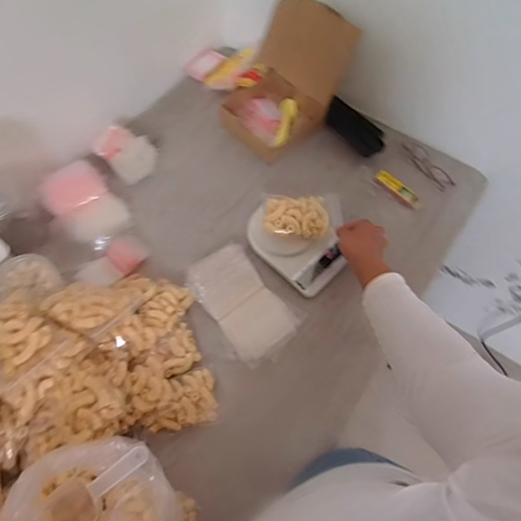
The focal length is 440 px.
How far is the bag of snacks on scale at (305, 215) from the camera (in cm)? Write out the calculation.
Edges: (263, 223), (339, 224)
True span ≈ 13.3 cm
Span in the image = √((339 − 263)² + (224 − 223)²) = 76 px
Distance from the camera = focal length × true span ÷ span in the image = 440 × 13.3 ÷ 76 = 77.0 cm
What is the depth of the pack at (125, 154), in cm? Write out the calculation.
Edges: (105, 129), (150, 174)
True span ≈ 12.1 cm
Span in the image = √((150 − 105)² + (174 − 129)²) = 64 px
Distance from the camera = focal length × true span ÷ span in the image = 440 × 12.1 ÷ 64 = 83.2 cm
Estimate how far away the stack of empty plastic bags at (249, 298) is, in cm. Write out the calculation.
Edges: (205, 257), (277, 349)
True span ≈ 19.5 cm
Span in the image = √((277 − 205)² + (349 − 257)²) = 117 px
Distance from the camera = focal length × true span ÷ span in the image = 440 × 19.5 ÷ 117 = 73.3 cm
